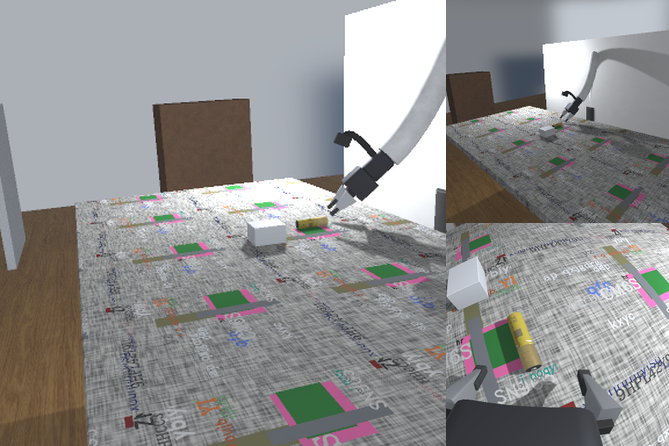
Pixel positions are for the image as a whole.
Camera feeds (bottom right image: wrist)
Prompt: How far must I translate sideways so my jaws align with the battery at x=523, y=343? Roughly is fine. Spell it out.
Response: left: one centimetre

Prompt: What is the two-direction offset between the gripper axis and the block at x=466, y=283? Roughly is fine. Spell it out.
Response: left: nine centimetres; up: seven centimetres

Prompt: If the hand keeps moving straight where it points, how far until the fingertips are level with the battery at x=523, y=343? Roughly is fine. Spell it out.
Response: three centimetres

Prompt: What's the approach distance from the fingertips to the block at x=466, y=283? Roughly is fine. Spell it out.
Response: eight centimetres

